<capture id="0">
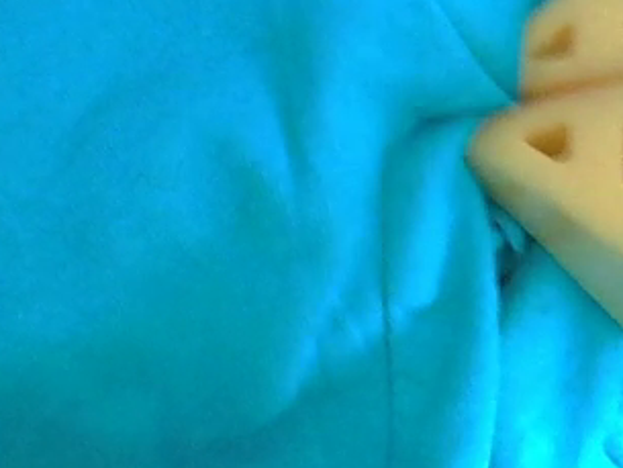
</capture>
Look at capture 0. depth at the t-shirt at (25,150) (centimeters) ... 7.9
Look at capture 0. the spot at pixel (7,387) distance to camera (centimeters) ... 7.7
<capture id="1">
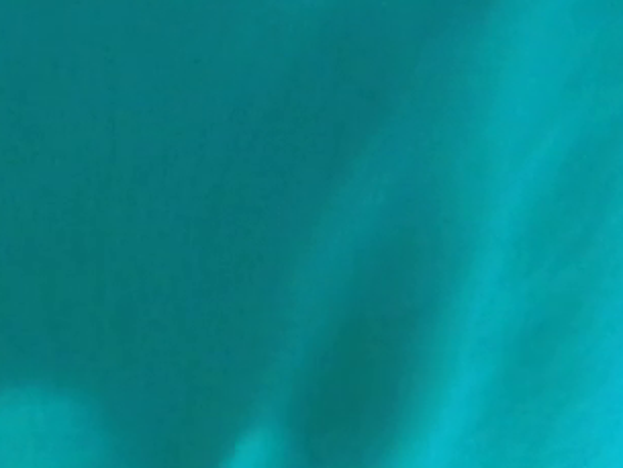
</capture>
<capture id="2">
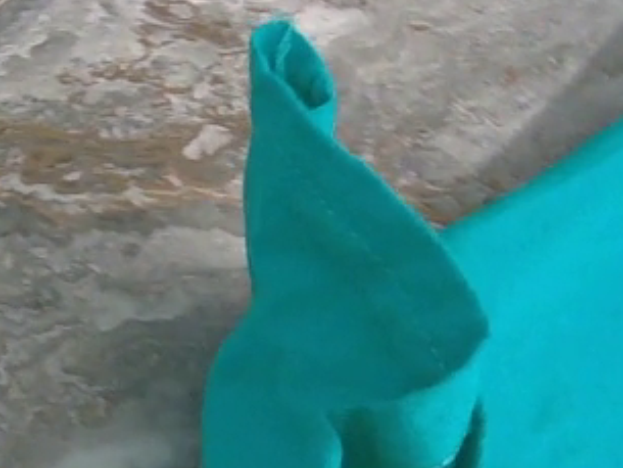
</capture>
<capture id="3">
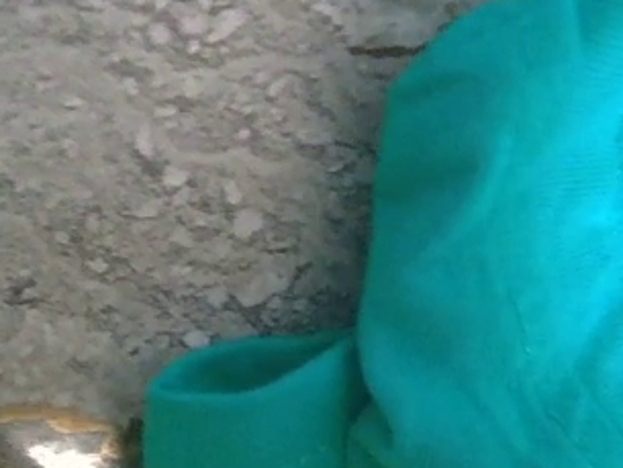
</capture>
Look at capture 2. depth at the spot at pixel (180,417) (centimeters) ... 20.1
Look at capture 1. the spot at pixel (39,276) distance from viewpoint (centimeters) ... 9.8
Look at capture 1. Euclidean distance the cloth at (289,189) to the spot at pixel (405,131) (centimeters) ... 1.6
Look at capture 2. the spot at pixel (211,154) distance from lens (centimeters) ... 23.5
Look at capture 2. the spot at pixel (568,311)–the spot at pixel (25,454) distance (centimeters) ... 16.7
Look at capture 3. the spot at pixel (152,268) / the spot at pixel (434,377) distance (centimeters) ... 3.0
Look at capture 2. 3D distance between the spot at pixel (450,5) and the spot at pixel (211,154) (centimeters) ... 11.9
